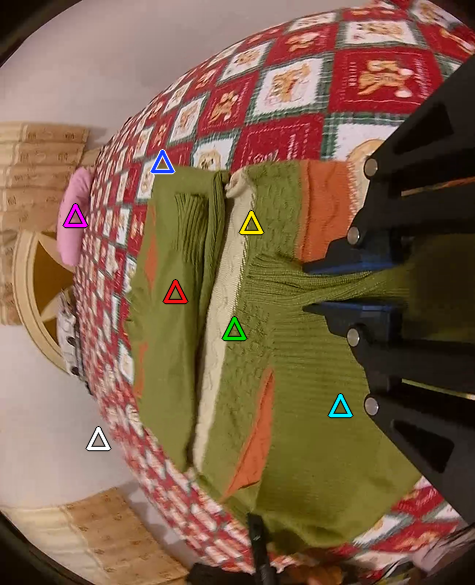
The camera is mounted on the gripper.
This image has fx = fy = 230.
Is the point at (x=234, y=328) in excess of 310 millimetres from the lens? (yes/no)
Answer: no
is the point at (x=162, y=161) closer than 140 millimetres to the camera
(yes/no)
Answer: no
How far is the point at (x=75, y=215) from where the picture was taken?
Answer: 842 millimetres
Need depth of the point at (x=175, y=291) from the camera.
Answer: 223 millimetres
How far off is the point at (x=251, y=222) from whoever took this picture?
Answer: 165 millimetres
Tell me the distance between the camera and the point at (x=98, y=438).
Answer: 1360 millimetres
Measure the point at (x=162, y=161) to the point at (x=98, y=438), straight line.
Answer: 2278 millimetres
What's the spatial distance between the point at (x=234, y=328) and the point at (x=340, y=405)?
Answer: 100 millimetres
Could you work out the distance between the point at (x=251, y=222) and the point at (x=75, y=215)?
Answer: 1179 millimetres
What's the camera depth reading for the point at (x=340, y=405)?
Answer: 110 millimetres
